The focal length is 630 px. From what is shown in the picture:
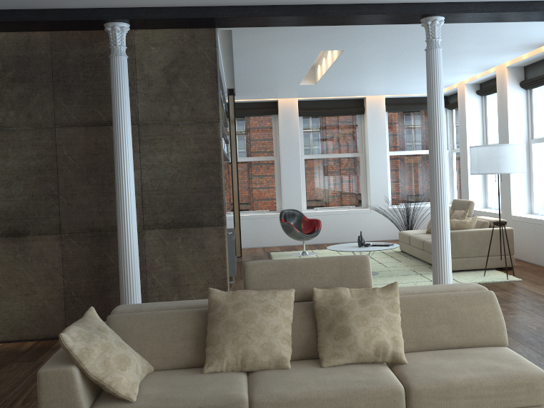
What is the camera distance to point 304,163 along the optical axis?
13.3 metres

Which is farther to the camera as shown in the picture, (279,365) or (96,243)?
(96,243)

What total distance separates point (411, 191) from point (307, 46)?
21.6 feet

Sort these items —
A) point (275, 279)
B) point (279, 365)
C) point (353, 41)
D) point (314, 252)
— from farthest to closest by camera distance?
point (314, 252) > point (353, 41) > point (275, 279) > point (279, 365)

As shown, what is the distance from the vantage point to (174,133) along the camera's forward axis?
241 inches

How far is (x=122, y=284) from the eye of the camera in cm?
586

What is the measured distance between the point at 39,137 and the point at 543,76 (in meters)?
6.85

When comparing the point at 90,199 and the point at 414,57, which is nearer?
the point at 90,199

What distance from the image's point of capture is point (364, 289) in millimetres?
3800

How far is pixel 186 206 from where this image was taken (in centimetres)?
614

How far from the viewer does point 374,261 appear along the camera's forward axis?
10038mm

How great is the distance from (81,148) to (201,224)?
4.37 ft

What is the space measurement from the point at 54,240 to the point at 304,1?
126 inches

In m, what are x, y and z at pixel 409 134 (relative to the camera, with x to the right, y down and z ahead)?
(2.94, -1.49, 13.43)

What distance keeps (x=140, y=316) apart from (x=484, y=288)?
213cm

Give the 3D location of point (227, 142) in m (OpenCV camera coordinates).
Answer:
(-0.75, -1.05, 10.85)

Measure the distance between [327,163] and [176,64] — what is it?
756cm

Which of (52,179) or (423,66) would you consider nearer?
(52,179)

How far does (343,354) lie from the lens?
3506 mm

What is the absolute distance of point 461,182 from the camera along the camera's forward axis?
11978mm

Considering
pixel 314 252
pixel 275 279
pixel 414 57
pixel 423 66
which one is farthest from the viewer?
pixel 314 252

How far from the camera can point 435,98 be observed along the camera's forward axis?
5.92 meters

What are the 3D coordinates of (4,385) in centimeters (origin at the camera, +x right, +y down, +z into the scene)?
(-197, 134, 482)
